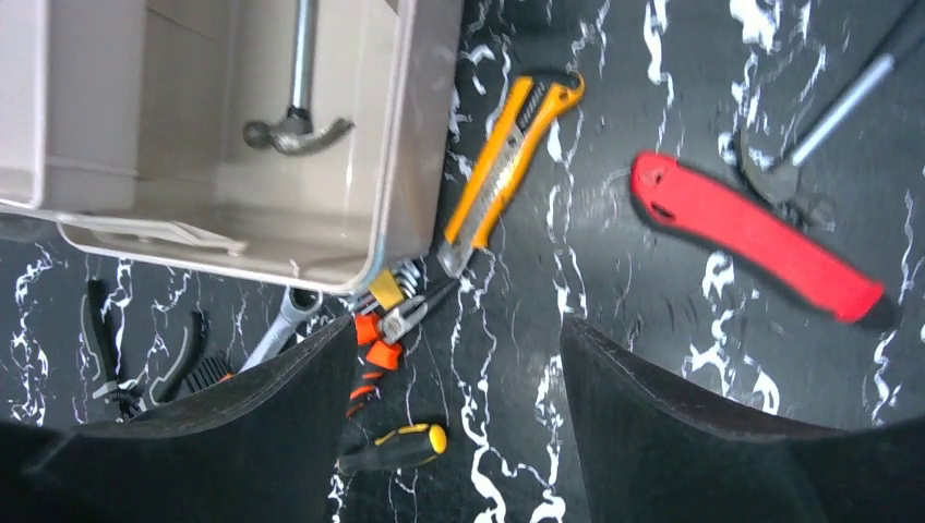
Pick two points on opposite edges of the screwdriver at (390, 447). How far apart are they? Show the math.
Physical span ≈ 2.4 cm
Opposite edges: (388, 433), (395, 469)
Span in pixels = √((395 − 388)² + (469 − 433)²) = 37 px
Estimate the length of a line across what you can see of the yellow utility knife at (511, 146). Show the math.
Physical span ≈ 14.0 cm
Opposite edges: (438, 261), (559, 71)
Span in pixels = √((559 − 438)² + (261 − 71)²) = 225 px
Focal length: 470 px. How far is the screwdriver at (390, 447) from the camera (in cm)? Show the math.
Distance = focal length × physical span ÷ span in pixels = 470 × 2.4 ÷ 37 = 30.5 cm
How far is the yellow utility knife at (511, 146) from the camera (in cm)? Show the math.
Distance = focal length × physical span ÷ span in pixels = 470 × 14.0 ÷ 225 = 29.2 cm
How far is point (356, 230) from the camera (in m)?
0.34
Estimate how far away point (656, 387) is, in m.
0.09
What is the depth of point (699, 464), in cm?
6.3
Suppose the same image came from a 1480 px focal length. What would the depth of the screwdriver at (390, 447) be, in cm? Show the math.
Distance = focal length × physical span ÷ span in pixels = 1480 × 2.4 ÷ 37 = 96.0 cm
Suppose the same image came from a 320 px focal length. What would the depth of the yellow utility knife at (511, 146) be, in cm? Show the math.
Distance = focal length × physical span ÷ span in pixels = 320 × 14.0 ÷ 225 = 19.9 cm
